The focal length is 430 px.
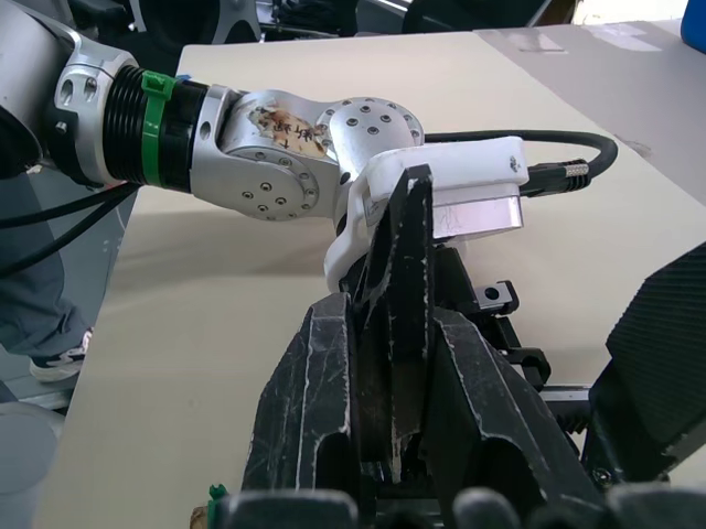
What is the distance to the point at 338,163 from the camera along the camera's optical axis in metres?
0.204

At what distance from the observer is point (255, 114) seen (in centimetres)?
20.6

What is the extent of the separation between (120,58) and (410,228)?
0.193 metres

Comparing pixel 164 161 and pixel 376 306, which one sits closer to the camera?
pixel 376 306

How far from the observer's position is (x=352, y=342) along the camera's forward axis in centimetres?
7.3

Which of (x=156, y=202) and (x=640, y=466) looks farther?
(x=156, y=202)

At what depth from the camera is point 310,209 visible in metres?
0.222

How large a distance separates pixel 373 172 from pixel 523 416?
8.3 cm

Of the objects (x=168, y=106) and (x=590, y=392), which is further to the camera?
(x=168, y=106)

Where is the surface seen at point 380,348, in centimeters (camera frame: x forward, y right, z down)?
(7.6, 0.3, 1.5)

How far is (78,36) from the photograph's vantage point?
0.631ft

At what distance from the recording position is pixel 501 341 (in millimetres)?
154

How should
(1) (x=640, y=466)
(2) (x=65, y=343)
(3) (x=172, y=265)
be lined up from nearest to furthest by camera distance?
(1) (x=640, y=466) → (3) (x=172, y=265) → (2) (x=65, y=343)

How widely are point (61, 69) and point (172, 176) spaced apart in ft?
0.217

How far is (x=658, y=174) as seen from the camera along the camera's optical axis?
1.079 ft

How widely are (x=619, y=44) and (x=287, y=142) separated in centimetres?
55.0

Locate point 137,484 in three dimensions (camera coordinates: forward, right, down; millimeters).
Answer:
(168, -90, 86)

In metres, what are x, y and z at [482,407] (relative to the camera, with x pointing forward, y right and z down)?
(0.061, 0.017, 0.020)

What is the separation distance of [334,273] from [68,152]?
0.458ft

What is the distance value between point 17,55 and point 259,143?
0.106 meters

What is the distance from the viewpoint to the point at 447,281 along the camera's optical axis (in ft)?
0.539

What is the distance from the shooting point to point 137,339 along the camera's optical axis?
0.712 feet

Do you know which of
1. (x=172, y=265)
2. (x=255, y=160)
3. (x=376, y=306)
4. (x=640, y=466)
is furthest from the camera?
(x=172, y=265)
